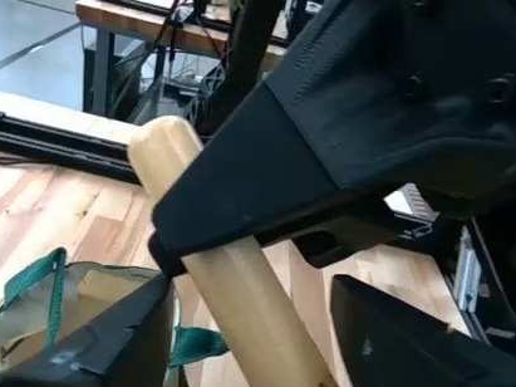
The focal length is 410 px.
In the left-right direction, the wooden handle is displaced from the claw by 0.003 meters to the right.
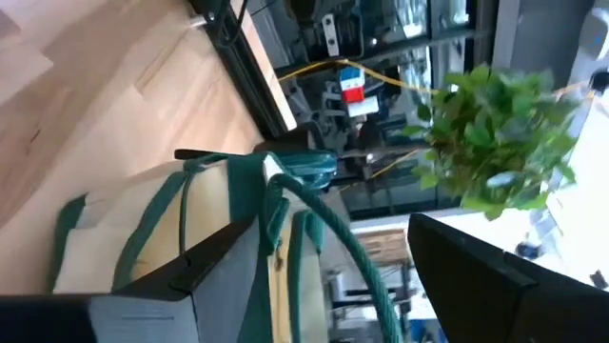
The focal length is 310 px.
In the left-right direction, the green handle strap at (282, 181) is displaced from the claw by 0.024 meters to the left.
